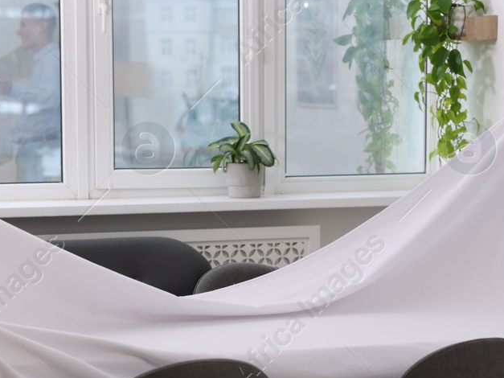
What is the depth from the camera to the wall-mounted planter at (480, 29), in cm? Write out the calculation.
Edge pixels: (457, 36), (498, 36)
Real span parallel to the image plane ≈ 18.8 cm
Span in pixels = 498 − 457 = 41 px
Focal length ≈ 1330 px
Distance from the camera = focal length × real span / span in pixels = 1330 × 18.8 / 41 = 609.9 cm
